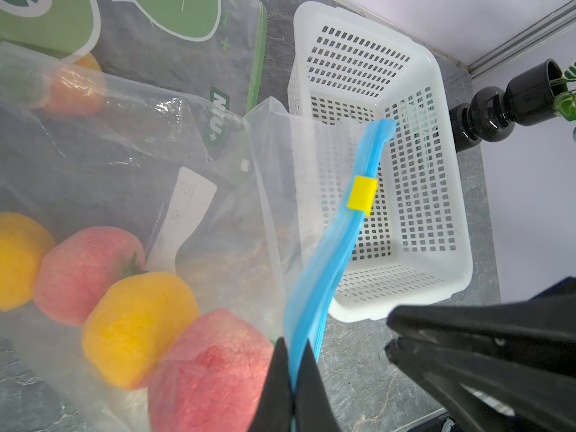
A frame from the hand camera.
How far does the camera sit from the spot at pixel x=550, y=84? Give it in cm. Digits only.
38.9
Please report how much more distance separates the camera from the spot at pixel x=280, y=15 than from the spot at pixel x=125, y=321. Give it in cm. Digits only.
23.2
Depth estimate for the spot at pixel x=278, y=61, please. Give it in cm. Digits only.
37.8
